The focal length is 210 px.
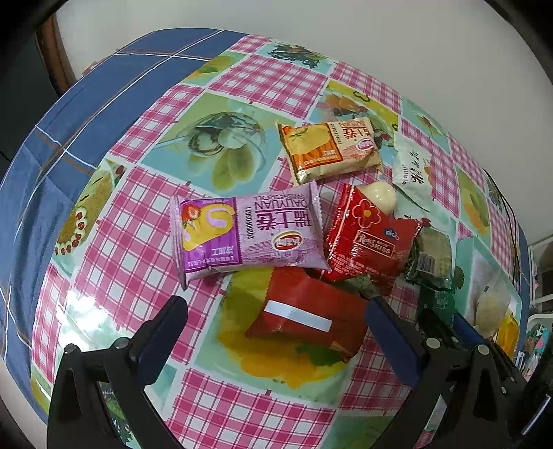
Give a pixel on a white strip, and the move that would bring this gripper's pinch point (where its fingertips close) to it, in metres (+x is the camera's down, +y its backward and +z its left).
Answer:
(303,318), offset (0.016, 0.006, -0.018)

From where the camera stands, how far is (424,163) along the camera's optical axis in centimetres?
19.7

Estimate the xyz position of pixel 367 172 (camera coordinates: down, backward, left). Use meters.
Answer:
(-0.068, -0.200, -0.096)

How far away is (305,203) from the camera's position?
0.139 metres

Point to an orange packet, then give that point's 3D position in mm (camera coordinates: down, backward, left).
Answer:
(328,148), at (-76, -166, -46)

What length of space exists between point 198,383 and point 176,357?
0.025 meters

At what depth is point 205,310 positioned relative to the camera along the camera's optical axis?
13.8 cm

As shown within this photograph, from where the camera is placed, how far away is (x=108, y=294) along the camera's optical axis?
125 mm

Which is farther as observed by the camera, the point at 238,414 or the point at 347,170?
the point at 347,170

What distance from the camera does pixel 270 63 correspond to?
0.232 meters

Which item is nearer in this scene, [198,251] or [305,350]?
[198,251]

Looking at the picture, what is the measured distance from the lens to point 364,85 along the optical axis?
0.821ft

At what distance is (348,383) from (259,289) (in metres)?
0.110

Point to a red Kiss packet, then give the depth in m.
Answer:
(369,241), 0.131 m

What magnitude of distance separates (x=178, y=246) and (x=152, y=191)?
6.8 centimetres

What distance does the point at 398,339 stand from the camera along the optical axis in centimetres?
7.0

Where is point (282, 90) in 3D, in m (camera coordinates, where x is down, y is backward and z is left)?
(-0.178, -0.214, -0.009)

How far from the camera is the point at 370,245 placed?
131mm

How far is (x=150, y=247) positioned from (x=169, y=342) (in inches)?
3.45

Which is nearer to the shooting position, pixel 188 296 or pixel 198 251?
pixel 198 251

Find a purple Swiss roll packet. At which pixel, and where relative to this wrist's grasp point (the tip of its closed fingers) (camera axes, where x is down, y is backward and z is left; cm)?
(249,234), offset (-3.6, 0.6, 1.5)
